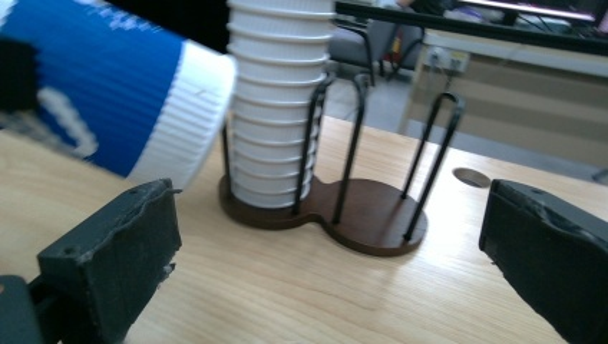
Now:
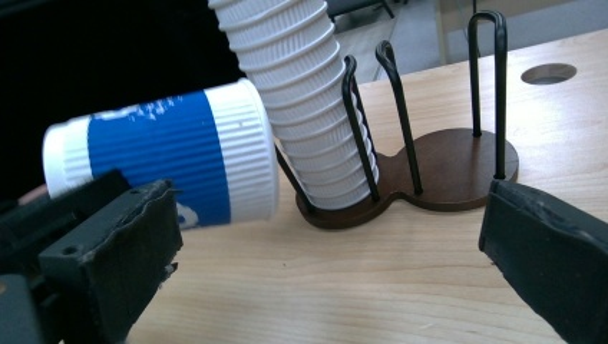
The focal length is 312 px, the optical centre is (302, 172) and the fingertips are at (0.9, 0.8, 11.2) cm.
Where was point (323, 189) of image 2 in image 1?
[250, 181]
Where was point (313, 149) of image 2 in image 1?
[259, 136]
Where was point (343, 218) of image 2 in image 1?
[256, 217]
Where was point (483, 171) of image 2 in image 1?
[396, 227]
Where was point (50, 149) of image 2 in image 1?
out of view
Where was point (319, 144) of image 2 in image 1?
[267, 133]
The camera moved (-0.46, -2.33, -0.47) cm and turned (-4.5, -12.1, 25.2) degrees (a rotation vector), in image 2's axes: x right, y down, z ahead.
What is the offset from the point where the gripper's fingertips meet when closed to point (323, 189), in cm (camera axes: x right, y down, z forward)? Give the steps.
In image 1: (250, 181)
Lens distortion: small
Corrected for the turn = (250, 181) rotated by (4.5, 12.1, -25.2) degrees = (318, 164)
Shift in y = 164 - 189 = -25 px
Pixels from centre = 164 - 172 = -8 px
Depth = (focal length · move down - pixels from centre · move ahead) / shift = (312 · (-2.33) - (-8) · (-0.47)) / (-25) = (-726.96 - 3.76) / (-25) = -730.72 / (-25) = 29.2 cm
Right of the camera = (x - centre x) · depth / focal length = (323 - 302) · 29.2 / 312 = 2.0 cm
Down from the camera = (y - centre y) · depth / focal length = (189 - 172) · 29.2 / 312 = 1.6 cm
Offset = (right, down, depth) - fingertips = (2.0, 1.6, 29.2) - (0.9, 0.8, 11.2) = (1.1, 0.8, 18.0) cm
Between the fingers? no
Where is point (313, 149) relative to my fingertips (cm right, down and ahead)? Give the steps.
In image 1: (259, 136)
Lens distortion: small
Corrected for the turn = (259, 136) rotated by (4.5, 12.1, -25.2) degrees = (306, 120)
Shift in y = 120 - 149 = -29 px
Pixels from centre = 120 - 172 = -52 px
Depth = (focal length · move down - pixels from centre · move ahead) / shift = (312 · (-2.33) - (-52) · (-0.47)) / (-29) = (-726.96 - 24.44) / (-29) = -751.4 / (-29) = 25.9 cm
Right of the camera = (x - centre x) · depth / focal length = (313 - 302) · 25.9 / 312 = 0.9 cm
Down from the camera = (y - centre y) · depth / focal length = (149 - 172) · 25.9 / 312 = -1.9 cm
Offset = (right, down, depth) - fingertips = (0.9, -1.9, 25.9) - (0.9, 0.8, 11.2) = (0.0, -2.7, 14.7) cm
Between the fingers? no
